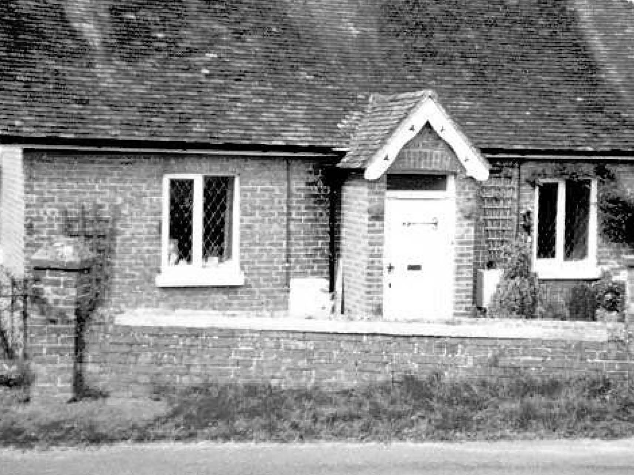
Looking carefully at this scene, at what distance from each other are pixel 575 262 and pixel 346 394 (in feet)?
28.6

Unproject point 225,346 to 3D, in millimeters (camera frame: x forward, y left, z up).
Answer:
(11666, 972, -1163)

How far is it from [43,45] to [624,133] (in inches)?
402

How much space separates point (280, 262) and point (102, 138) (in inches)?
140

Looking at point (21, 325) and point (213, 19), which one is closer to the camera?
point (21, 325)

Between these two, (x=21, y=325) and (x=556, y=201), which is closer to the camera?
(x=21, y=325)

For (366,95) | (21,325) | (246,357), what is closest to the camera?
(246,357)

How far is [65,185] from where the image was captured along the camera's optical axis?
16.6 m

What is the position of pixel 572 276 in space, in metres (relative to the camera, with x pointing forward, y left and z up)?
(18.77, -4.49, -0.70)

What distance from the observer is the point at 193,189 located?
1739 cm

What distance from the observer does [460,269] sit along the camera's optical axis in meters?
17.0

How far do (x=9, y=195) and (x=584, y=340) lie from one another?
10766 millimetres

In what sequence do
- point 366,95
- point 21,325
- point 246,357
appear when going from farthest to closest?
point 366,95 → point 21,325 → point 246,357

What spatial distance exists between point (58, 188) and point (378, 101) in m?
5.50

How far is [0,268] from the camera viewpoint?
1927 cm

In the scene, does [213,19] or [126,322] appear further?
[213,19]

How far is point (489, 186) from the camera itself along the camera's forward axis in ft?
59.9

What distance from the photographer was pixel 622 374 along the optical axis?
1157cm

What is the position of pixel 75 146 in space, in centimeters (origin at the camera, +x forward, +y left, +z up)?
(1639, 364, 138)

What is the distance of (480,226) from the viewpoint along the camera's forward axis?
18205mm

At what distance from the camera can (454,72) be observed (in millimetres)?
19652

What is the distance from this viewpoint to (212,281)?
1734 cm

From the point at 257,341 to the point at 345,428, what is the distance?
61.5 inches
